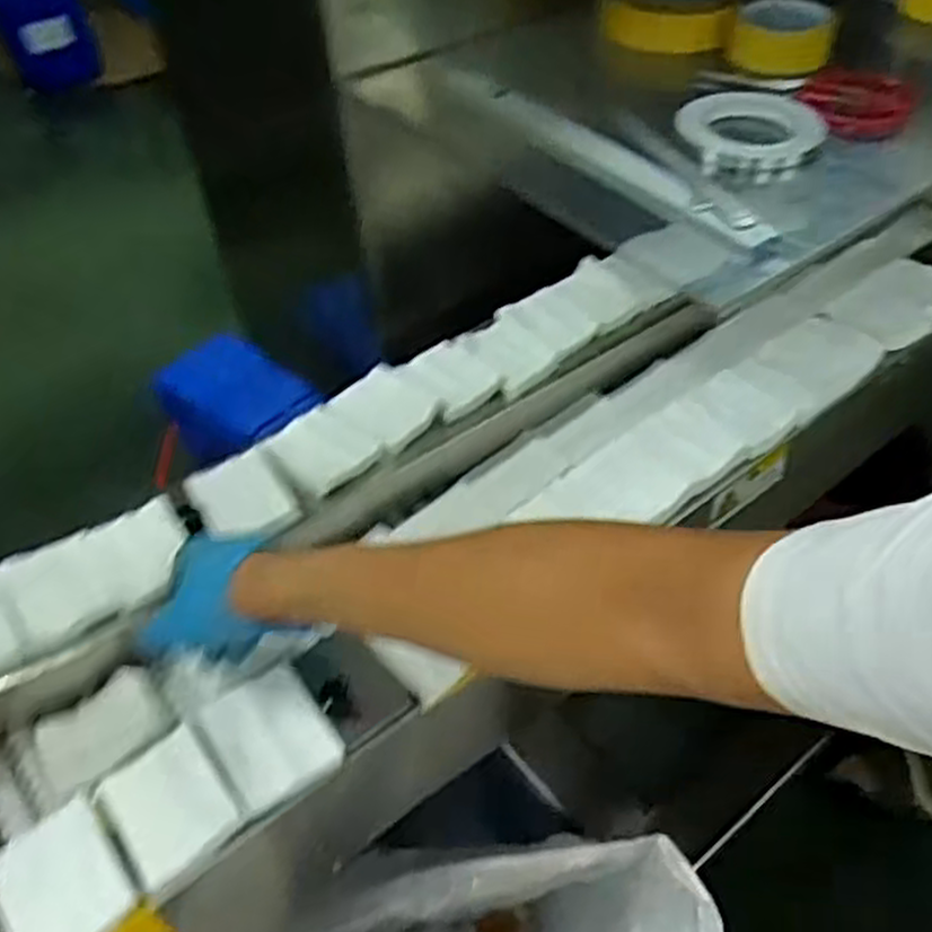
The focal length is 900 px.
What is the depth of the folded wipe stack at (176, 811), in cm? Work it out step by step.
Endpoints: (132, 760), (201, 864)
Actual size ≈ 8.1 cm
Size in the image = √((201 - 132)² + (864 - 760)²) = 125 px
Distance = focal length × actual size / size in the image = 900 × 8.1 / 125 = 58.3 cm
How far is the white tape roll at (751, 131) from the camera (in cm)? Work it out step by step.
Endpoints: (673, 118), (827, 140)
Actual size ≈ 13.0 cm
Size in the image = √((827 - 673)² + (140 - 118)²) = 156 px
Distance = focal length × actual size / size in the image = 900 × 13.0 / 156 = 75.0 cm
